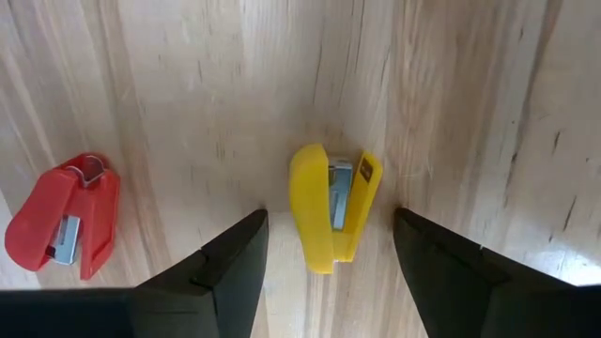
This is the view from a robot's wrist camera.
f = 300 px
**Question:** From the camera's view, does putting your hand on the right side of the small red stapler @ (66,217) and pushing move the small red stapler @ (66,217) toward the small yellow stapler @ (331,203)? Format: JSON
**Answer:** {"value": "no"}

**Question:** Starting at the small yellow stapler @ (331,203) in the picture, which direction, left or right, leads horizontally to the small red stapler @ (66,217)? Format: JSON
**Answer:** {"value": "left"}

